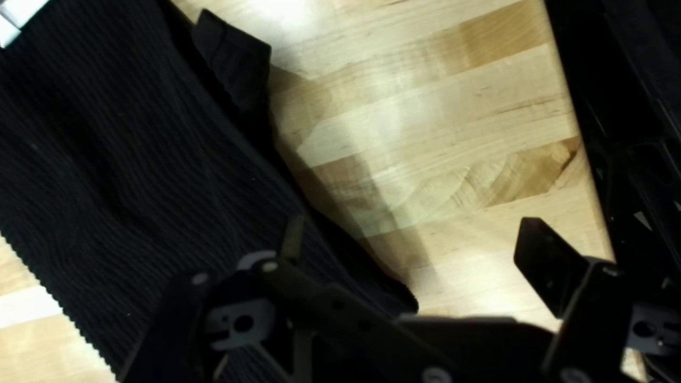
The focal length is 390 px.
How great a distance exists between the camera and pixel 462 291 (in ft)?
0.778

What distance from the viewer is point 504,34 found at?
0.704ft

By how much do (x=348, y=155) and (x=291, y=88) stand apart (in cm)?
5.7

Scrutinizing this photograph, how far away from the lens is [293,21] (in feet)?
0.803

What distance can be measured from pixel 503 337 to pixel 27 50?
349 millimetres

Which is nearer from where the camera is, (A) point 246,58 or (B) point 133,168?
(A) point 246,58

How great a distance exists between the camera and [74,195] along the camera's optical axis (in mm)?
275

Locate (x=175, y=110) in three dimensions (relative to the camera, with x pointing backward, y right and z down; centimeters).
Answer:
(-24.4, -10.3, -5.1)

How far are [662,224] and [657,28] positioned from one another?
0.713ft

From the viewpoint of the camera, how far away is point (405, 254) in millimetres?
243

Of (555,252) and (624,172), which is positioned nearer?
(555,252)

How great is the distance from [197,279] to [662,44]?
1.500 ft

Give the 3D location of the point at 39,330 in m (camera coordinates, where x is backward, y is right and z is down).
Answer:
(-0.331, -0.255, 0.118)

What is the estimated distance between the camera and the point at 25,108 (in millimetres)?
270

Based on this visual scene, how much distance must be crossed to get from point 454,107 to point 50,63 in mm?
278

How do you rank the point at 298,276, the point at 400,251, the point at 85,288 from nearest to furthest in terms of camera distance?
the point at 298,276 → the point at 400,251 → the point at 85,288

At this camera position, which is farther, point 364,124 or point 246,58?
point 364,124

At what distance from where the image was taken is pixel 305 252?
0.715 feet

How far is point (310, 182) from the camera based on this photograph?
0.834ft

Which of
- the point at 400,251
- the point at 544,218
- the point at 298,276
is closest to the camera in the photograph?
the point at 298,276

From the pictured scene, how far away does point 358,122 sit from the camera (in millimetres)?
241

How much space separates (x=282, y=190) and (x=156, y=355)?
0.140 meters

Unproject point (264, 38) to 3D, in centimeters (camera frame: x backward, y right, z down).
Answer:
(-25.1, -4.9, -9.9)
